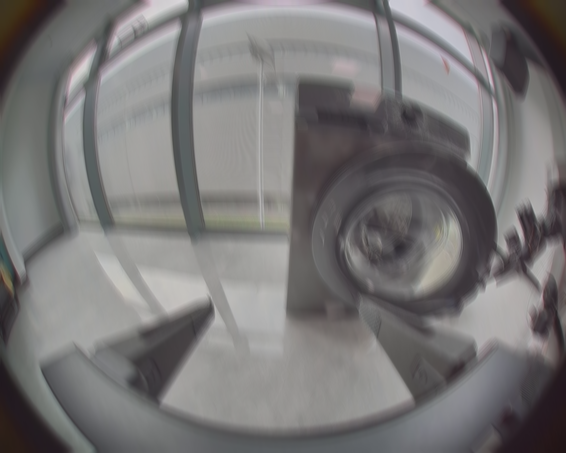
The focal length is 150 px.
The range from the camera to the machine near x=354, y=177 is 0.313 metres.
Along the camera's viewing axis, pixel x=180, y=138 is 0.839 metres out.
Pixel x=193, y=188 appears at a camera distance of 1.091 metres.
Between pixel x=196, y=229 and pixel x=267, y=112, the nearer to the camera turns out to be pixel x=267, y=112.
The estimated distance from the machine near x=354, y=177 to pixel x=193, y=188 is 1.171 metres.
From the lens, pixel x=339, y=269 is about 0.439 metres away.
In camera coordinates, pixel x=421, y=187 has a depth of 0.312 metres.
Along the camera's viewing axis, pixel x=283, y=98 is 0.819 metres out.
